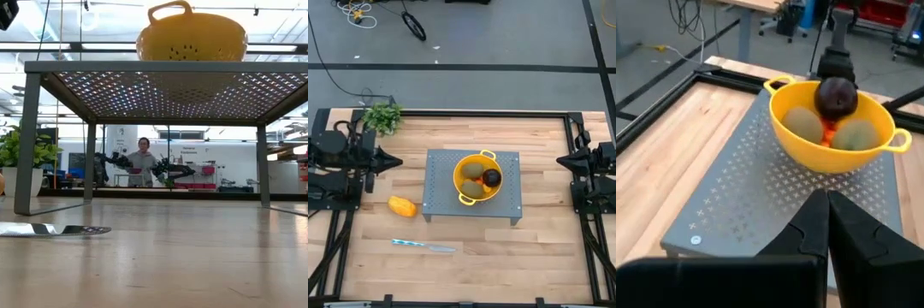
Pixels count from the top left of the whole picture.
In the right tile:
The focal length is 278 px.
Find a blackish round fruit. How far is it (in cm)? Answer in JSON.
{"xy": [836, 97], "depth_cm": 34.9}
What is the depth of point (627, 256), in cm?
37.7
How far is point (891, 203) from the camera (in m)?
0.330
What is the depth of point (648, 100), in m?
2.114
